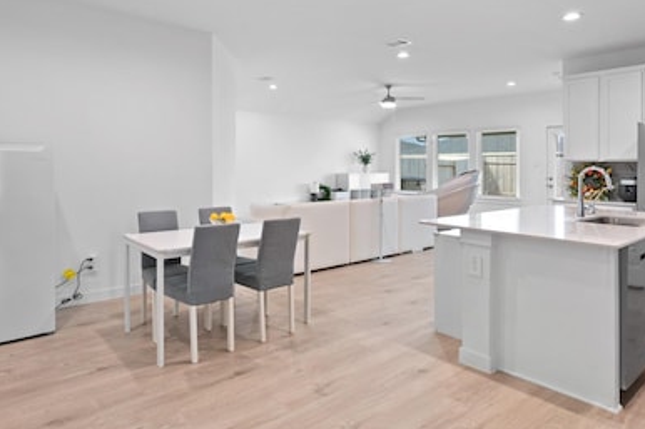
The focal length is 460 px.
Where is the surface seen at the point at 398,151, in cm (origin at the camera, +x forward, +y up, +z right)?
(1158, 164, 187)

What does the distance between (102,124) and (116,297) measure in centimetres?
165

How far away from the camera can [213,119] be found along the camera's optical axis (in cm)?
485

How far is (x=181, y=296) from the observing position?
3.06 metres

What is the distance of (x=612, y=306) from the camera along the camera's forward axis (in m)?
2.57

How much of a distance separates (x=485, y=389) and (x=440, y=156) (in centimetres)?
826

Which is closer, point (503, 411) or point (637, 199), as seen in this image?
point (503, 411)

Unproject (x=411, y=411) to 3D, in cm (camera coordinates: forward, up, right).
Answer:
(257, -100, 45)

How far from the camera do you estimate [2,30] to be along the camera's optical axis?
11.3 feet

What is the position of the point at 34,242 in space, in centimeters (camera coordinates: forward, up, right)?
(332, -20, -215)

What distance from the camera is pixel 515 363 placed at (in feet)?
9.84

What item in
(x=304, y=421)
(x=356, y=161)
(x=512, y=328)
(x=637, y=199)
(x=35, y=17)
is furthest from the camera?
(x=356, y=161)

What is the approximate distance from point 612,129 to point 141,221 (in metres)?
5.37

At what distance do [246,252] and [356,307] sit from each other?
3.88ft

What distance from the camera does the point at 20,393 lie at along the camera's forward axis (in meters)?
2.64

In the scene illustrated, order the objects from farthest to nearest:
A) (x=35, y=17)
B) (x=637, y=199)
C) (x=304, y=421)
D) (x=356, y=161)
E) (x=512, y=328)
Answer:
(x=356, y=161) > (x=637, y=199) > (x=35, y=17) > (x=512, y=328) > (x=304, y=421)

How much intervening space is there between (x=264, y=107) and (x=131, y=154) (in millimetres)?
5498

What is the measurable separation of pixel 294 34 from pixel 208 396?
369 cm

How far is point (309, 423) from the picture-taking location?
2.44 metres

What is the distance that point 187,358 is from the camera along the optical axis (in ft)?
10.3

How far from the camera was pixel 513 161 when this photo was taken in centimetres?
940

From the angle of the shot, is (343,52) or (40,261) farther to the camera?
(343,52)

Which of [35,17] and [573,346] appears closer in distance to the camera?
[573,346]
